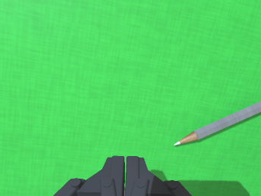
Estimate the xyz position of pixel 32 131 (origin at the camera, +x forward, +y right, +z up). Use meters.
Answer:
(0.161, -0.069, -0.023)

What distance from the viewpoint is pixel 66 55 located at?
15.3 cm

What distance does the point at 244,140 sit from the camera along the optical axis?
0.187 metres

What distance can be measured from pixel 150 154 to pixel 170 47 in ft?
0.263

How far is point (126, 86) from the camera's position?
0.163 metres

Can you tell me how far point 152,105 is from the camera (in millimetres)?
169

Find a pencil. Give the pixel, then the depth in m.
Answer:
(242, 114), 0.173 m

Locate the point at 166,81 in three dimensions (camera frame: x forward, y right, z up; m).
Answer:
(0.167, 0.026, 0.012)

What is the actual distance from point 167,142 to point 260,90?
8.0 cm

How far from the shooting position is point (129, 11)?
0.153 meters

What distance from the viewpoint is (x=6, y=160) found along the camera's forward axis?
16.3 cm

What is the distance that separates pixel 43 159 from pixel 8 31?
88mm

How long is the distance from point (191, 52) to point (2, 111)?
0.135 metres

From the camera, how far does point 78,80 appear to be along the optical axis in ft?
0.518

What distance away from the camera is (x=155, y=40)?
0.159 m
